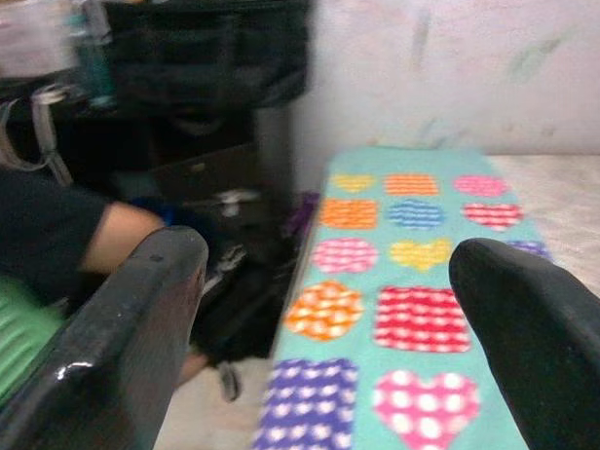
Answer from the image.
Question: Estimate the distance from the camera to pixel 200,85.
Answer: 34.8 inches

Question: Tell me the distance between the camera and pixel 584,193.
Answer: 36.9 inches

Question: how far is it pixel 291,99 to pixel 112,239
Answer: 19.6 inches

